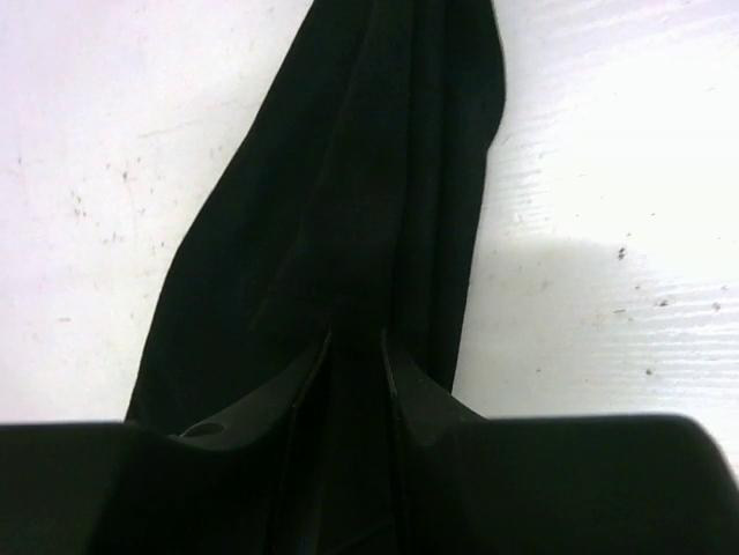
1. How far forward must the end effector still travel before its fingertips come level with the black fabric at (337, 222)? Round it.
4 cm
